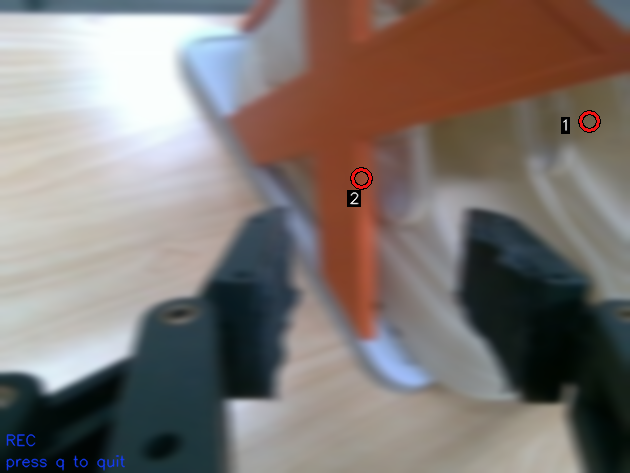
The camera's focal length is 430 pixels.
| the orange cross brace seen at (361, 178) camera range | 160 mm |
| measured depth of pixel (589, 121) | 258 mm |
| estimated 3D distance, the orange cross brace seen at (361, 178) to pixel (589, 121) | 189 mm |
